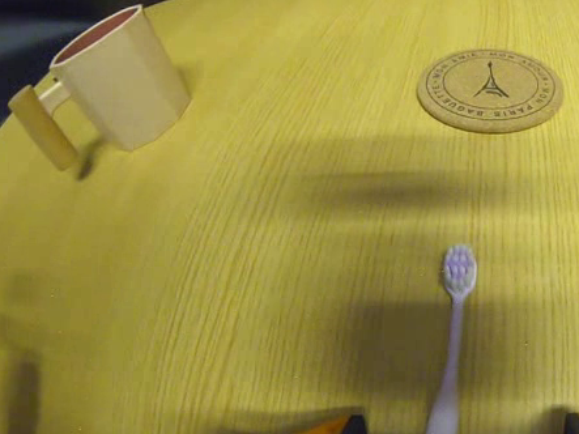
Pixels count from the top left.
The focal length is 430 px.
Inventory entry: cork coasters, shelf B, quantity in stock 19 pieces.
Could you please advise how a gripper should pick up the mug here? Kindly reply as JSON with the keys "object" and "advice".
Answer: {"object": "mug", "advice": "Grasp it gently by the handle or around the body, and keep it upright in case there is liquid inside."}
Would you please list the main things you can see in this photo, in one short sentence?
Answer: I can see a mug, a round coaster and a toothbrush on a yellowish wood-grain table, with part of an orange object at the bottom edge.
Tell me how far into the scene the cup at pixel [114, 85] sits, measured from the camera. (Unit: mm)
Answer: The cup at pixel [114, 85] sits about 272 millimeters away.
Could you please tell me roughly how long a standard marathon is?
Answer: About 42.2 kilometres.
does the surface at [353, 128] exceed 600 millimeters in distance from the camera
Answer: Nope
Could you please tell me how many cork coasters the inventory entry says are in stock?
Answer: The entry says there are 19 pieces in stock.
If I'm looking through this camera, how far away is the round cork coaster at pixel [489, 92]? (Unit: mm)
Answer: Approximately 230 millimeters.
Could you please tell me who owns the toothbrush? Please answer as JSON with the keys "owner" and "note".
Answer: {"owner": null, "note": "I can't tell who owns the toothbrush from the photo."}
